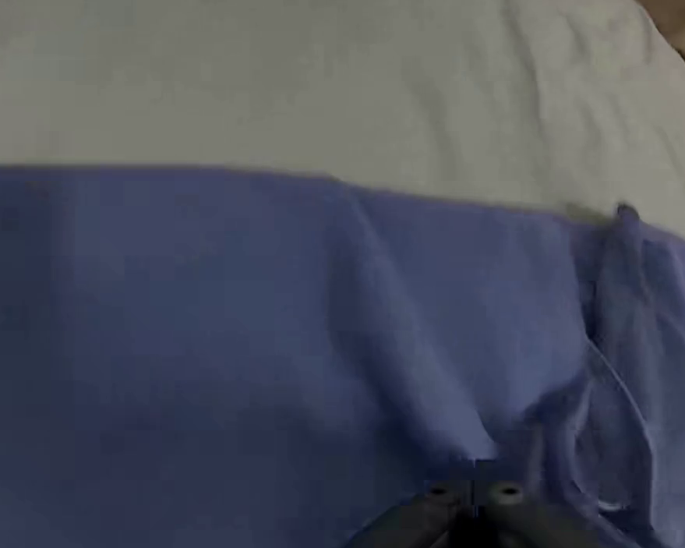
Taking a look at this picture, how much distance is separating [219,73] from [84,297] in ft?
0.35

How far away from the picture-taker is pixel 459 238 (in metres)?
0.17

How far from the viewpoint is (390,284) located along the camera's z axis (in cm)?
14.7

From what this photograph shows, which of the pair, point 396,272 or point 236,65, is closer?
point 396,272

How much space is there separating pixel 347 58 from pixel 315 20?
0.104ft

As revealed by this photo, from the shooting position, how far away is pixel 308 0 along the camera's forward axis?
0.22 metres

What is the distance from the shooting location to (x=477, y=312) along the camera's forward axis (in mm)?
155

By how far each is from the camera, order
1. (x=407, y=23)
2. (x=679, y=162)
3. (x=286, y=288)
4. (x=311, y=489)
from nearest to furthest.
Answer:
(x=311, y=489) → (x=286, y=288) → (x=407, y=23) → (x=679, y=162)

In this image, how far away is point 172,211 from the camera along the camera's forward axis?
0.14 meters

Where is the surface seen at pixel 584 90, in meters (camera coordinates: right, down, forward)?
(0.175, -0.144, 0.282)

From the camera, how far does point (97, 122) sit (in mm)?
151

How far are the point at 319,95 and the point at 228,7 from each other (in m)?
0.07

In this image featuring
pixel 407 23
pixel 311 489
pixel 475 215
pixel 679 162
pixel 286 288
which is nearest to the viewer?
pixel 311 489

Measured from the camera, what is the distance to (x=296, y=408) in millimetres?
128

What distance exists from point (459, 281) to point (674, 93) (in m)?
0.47

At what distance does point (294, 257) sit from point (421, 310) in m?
0.05

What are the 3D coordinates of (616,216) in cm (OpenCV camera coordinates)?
(14.5, -3.3, 20.5)

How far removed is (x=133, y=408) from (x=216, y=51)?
0.15 m

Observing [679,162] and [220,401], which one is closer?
[220,401]

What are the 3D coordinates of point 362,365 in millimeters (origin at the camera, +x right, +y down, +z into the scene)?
(6, 28, 138)

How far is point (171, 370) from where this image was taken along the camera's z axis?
12.2 centimetres

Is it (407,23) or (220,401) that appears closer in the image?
(220,401)

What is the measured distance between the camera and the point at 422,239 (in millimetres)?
164
